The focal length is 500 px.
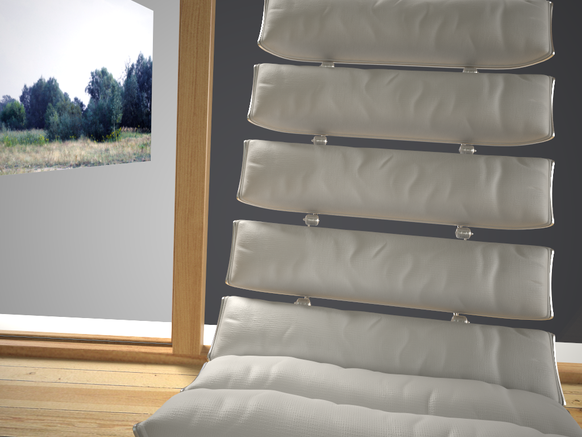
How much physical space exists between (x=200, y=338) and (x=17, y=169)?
19776 mm

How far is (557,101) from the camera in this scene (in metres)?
1.39

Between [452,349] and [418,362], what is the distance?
58 mm

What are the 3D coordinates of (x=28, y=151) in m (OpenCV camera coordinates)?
(-9.89, -1.97, 19.00)

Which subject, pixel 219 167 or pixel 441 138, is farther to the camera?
pixel 219 167

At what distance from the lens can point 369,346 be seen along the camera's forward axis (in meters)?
0.81

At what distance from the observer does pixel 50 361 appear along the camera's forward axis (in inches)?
56.4

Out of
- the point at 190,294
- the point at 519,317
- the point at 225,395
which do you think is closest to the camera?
the point at 225,395

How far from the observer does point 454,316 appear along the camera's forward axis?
2.94ft

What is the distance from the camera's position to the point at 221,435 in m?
0.56

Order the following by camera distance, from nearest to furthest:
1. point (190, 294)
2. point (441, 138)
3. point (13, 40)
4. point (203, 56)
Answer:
point (441, 138)
point (203, 56)
point (190, 294)
point (13, 40)

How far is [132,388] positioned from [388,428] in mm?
945

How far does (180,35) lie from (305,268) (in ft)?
2.70

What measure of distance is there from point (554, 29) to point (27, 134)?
2057 centimetres

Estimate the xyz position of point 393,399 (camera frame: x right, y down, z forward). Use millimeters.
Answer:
(141, 271, 697)

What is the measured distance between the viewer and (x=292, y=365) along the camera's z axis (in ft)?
2.45

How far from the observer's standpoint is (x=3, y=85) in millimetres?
17564

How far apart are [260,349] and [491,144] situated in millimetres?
573

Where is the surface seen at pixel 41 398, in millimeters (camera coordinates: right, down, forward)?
(-617, 482, 1244)

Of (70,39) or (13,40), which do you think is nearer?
(13,40)

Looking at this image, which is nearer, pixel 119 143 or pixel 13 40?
pixel 13 40

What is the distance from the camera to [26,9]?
1827 centimetres

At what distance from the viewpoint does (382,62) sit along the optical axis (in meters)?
1.02
